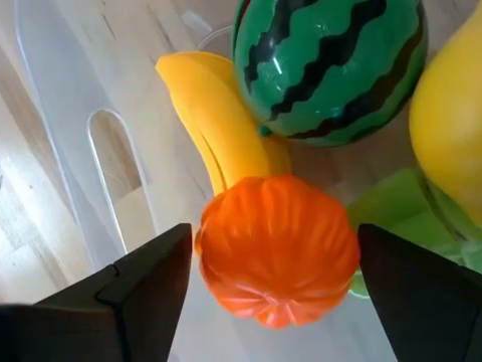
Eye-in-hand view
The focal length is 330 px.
In this shot, the vertical image direction of the orange pumpkin with respect to the banana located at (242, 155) is down.
From the jaws, the banana is off to the left as seen in the photo.
Relative to the gripper, the watermelon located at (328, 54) is on the right.
The way the watermelon must go, vertically in the frame, to land at the orange pumpkin is down.
